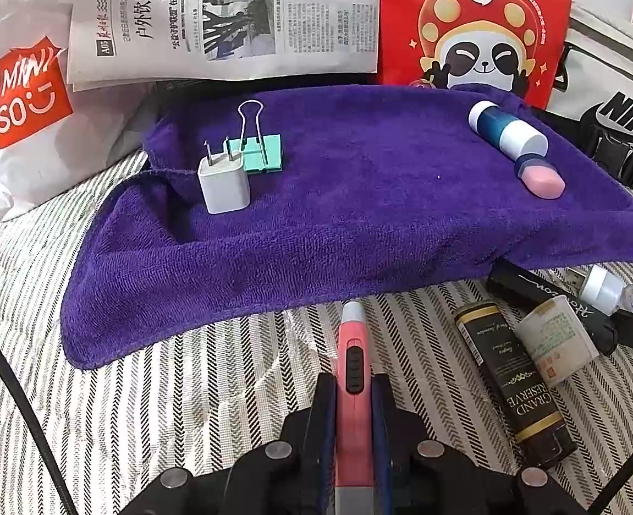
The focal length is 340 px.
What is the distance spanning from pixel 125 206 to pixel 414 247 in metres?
0.144

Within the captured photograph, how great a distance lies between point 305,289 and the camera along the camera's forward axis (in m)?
0.144

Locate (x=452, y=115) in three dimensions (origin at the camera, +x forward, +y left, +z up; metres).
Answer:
(0.289, -0.128, 0.142)

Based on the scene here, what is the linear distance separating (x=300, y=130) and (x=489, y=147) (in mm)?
167

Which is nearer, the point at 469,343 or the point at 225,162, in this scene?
the point at 469,343

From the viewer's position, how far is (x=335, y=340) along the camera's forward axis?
13.7cm

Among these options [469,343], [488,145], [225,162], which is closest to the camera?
[469,343]

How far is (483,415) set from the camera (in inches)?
4.27

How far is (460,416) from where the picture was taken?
0.359 feet

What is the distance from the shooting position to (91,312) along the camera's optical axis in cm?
12.5

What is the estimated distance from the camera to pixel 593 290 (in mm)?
131

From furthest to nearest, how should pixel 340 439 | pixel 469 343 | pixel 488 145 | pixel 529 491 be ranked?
pixel 488 145 > pixel 469 343 > pixel 340 439 > pixel 529 491

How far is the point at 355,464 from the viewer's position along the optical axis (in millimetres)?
90

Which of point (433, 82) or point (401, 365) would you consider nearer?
point (401, 365)

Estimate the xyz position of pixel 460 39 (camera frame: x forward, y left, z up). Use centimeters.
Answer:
(26.4, -13.4, 22.3)

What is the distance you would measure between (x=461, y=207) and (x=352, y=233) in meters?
0.101

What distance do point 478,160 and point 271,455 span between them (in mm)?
256

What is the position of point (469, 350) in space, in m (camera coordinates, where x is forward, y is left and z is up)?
(0.130, -0.065, -0.039)

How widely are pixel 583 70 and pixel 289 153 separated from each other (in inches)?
14.47

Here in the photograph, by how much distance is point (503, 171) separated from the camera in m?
0.232

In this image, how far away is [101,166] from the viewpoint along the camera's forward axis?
0.274 m

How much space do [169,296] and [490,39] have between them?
14.28 inches
